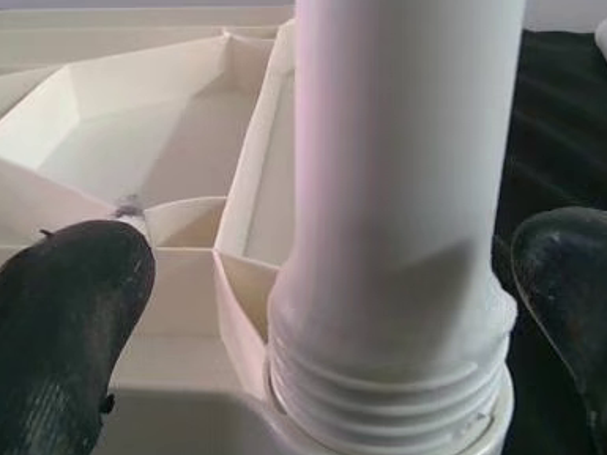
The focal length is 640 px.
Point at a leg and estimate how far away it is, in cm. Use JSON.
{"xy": [410, 88], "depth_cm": 8.4}
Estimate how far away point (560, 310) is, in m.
0.085
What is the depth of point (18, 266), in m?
0.078
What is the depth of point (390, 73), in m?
0.083
